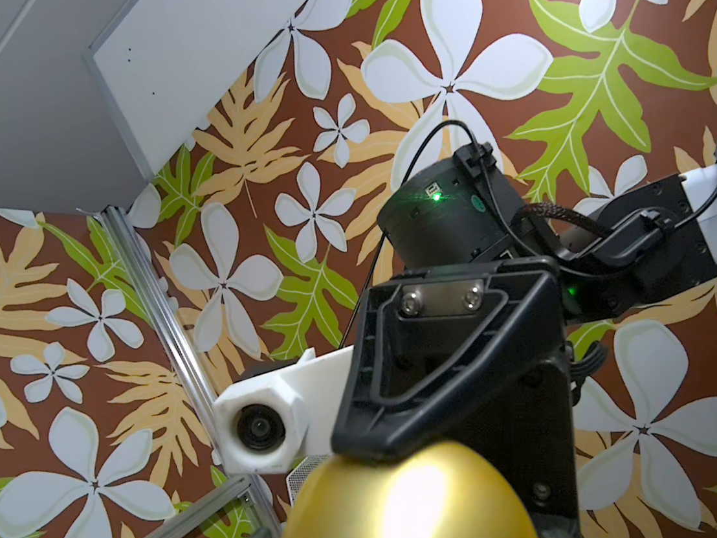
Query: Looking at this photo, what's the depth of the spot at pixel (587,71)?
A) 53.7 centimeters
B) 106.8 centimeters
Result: A
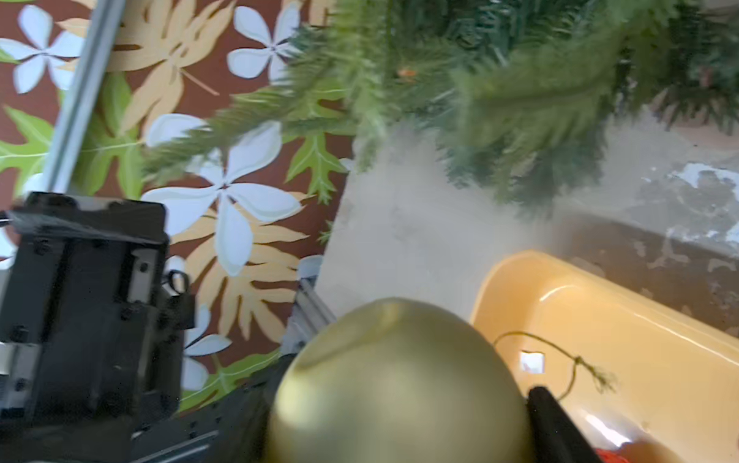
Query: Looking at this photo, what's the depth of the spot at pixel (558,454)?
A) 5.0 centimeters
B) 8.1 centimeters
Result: B
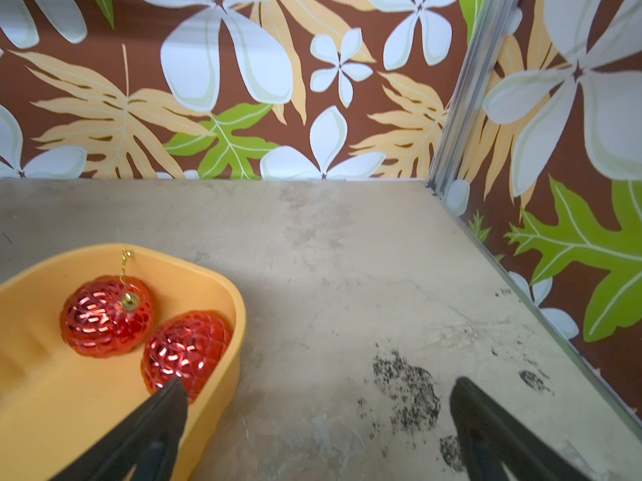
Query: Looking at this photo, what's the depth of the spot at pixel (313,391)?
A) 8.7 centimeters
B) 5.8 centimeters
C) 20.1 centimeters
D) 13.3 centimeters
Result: C
